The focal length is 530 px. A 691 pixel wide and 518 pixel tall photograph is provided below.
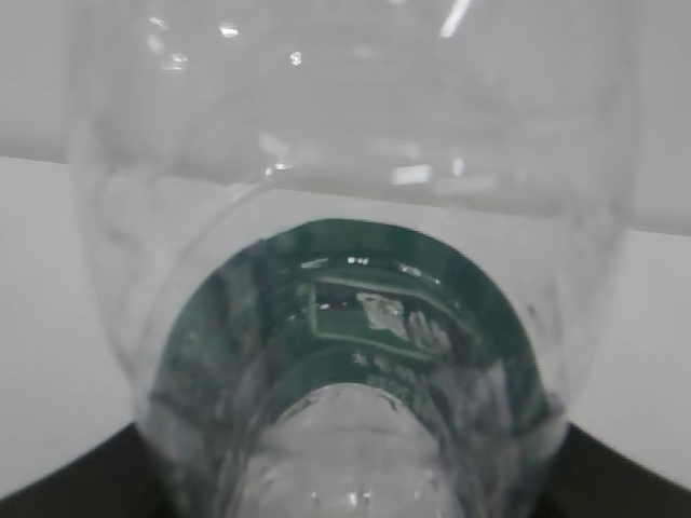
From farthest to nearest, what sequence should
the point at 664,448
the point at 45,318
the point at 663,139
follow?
the point at 663,139 > the point at 45,318 > the point at 664,448

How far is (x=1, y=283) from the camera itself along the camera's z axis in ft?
1.027

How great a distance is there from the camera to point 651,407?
23.8cm

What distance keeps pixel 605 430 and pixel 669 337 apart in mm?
79

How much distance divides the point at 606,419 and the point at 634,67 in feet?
0.774

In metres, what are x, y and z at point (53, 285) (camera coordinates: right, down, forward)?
(-0.172, 0.027, 0.312)

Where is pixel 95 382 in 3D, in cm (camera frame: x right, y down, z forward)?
(-11.9, 6.7, 25.1)

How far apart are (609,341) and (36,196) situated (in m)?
0.395

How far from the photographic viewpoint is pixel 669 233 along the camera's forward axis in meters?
0.388

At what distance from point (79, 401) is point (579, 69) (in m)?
0.352

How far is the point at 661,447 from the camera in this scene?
0.220 metres

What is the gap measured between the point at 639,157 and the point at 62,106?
442 millimetres

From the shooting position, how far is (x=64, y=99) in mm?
425

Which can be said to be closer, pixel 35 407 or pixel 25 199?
pixel 35 407

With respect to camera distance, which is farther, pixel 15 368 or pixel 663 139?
pixel 663 139

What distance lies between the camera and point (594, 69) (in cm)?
35.5

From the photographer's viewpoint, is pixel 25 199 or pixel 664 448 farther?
pixel 25 199

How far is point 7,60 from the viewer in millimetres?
411

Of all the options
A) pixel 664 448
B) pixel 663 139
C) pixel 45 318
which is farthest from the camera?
pixel 663 139

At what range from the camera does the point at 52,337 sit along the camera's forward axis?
276 millimetres

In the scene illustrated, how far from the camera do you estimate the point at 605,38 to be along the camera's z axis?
0.343 m

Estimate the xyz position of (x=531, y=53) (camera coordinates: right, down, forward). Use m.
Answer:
(0.122, -0.124, 0.355)

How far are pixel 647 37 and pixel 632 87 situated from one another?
3.3 centimetres
